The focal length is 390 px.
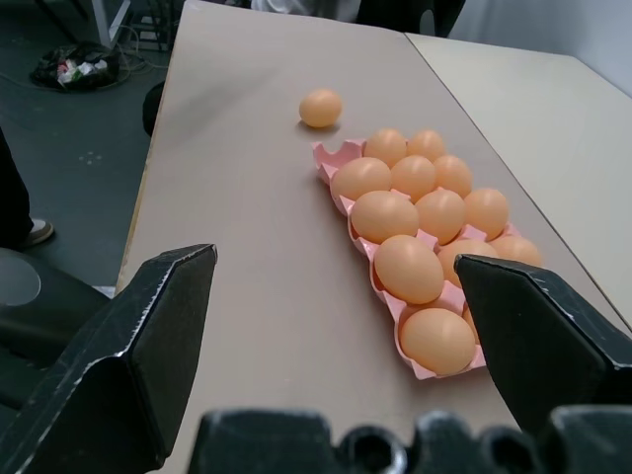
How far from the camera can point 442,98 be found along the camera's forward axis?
54.8cm

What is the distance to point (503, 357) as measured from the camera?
80mm

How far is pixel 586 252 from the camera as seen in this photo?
1.175 feet

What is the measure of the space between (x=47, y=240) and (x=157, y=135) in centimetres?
99.0

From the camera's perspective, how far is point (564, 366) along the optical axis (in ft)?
0.209

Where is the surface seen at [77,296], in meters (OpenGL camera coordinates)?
(-0.261, -0.069, -0.428)

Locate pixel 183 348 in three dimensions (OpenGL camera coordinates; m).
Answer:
(-0.025, -0.022, -0.074)

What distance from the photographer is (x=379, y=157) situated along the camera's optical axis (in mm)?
355

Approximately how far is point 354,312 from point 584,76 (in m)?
0.760

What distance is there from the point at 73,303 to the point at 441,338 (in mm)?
390

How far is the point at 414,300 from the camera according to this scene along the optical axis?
248 mm

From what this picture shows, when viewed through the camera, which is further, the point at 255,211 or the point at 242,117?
the point at 242,117

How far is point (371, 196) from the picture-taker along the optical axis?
284 millimetres

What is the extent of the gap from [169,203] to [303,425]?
0.964 feet

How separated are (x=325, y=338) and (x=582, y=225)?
1.002 feet

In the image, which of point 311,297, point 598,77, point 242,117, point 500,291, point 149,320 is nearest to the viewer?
point 149,320

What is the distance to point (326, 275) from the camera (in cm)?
29.1

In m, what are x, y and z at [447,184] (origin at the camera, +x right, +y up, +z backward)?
(0.117, 0.044, -0.335)

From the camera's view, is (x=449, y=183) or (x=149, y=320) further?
(x=449, y=183)

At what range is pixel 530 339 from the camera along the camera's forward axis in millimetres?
72

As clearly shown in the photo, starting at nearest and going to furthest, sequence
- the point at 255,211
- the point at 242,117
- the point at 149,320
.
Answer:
the point at 149,320, the point at 255,211, the point at 242,117

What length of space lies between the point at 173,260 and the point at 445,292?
21.3 centimetres

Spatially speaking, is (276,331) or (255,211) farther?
(255,211)
